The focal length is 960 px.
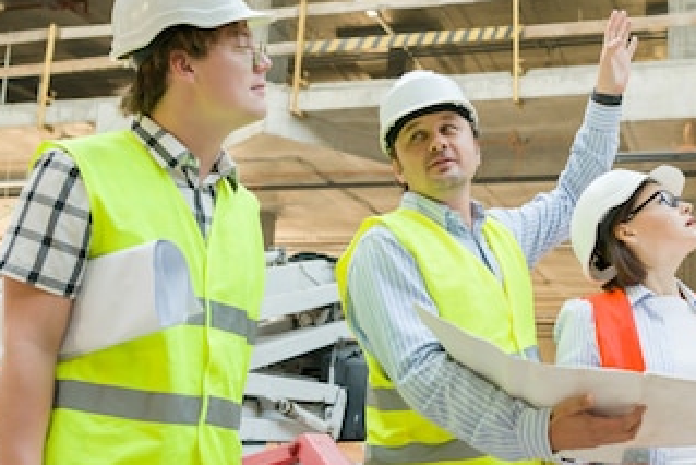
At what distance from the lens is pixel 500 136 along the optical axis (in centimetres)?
1175

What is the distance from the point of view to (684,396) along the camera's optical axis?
1335 mm

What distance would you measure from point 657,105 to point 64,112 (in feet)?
23.9

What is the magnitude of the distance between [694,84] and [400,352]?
8924 mm

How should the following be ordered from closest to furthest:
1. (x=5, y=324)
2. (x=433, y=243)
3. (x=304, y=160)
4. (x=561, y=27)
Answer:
(x=5, y=324), (x=433, y=243), (x=561, y=27), (x=304, y=160)

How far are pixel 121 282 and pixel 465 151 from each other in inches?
32.2

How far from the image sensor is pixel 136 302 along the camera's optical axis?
59.1 inches

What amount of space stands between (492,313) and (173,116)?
2.28ft

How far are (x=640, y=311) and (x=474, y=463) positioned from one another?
665mm

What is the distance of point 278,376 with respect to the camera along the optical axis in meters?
5.14

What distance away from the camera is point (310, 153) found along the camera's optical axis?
12.2m

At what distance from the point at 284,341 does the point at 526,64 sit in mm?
13939

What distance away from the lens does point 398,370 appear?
1597 millimetres

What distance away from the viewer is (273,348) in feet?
16.9

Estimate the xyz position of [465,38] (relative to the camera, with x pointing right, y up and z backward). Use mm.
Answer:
(1334, 2172, -10945)

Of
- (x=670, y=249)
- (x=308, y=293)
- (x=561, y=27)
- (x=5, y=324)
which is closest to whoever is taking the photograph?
(x=5, y=324)

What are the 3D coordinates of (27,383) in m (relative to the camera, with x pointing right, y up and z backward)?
(-0.47, -0.22, -1.47)

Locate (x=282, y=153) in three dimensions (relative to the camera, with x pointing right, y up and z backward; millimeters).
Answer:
(-789, 959, -12218)

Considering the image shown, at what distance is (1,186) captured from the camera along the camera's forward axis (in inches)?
585

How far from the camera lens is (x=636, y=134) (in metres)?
10.4

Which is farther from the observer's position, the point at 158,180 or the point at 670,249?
the point at 670,249

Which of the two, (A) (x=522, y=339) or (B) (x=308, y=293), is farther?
(B) (x=308, y=293)
